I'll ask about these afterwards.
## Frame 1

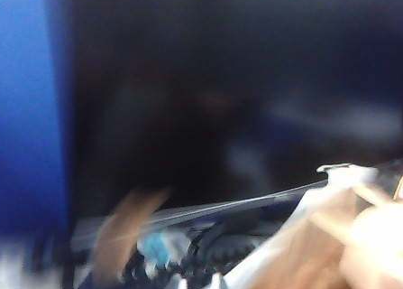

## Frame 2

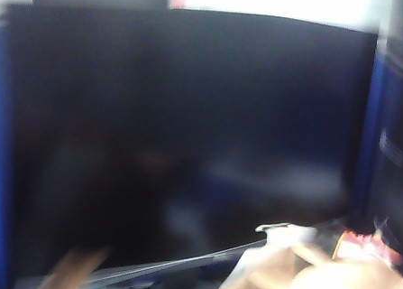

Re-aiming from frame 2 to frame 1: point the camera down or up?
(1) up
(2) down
2
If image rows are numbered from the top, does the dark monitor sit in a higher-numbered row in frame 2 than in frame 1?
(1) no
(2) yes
2
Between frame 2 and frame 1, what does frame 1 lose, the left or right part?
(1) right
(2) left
1
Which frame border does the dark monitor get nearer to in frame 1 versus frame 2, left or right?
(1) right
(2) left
1
